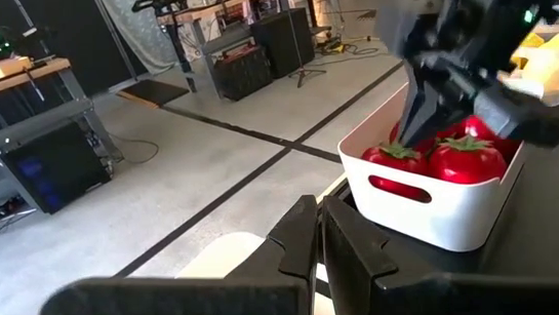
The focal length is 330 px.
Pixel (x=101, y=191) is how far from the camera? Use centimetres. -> 237.4 centimetres
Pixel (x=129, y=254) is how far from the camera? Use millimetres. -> 1715 millimetres
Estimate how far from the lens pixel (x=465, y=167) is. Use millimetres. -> 279 millimetres
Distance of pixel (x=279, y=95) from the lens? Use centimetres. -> 305.6 centimetres
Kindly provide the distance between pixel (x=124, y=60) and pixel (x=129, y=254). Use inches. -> 134.0 inches
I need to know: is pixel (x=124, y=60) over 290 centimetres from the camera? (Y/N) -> Y
